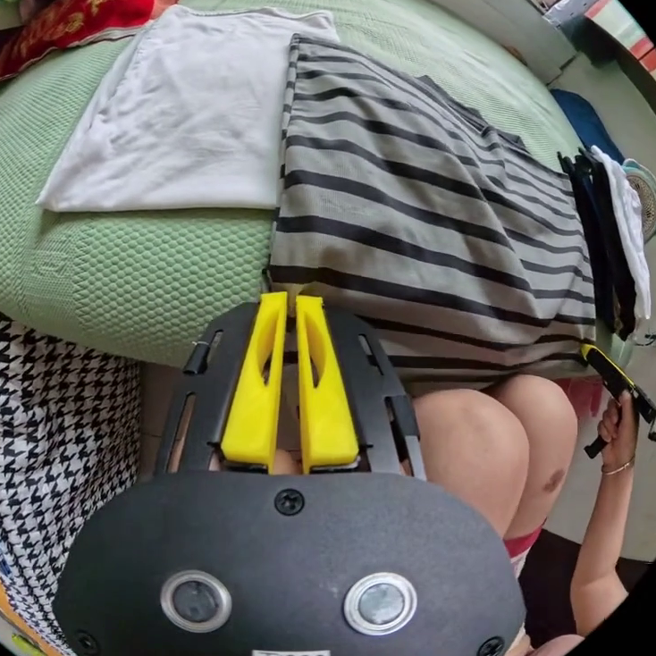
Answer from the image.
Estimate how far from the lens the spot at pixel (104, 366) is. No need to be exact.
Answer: approximately 34 centimetres
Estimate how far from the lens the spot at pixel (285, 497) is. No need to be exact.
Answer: approximately 5 centimetres
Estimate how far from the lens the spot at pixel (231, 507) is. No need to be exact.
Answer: approximately 5 centimetres
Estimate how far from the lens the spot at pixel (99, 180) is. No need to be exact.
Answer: approximately 14 centimetres
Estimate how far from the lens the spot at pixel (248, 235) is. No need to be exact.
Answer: approximately 20 centimetres
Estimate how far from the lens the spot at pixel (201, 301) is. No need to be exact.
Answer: approximately 19 centimetres
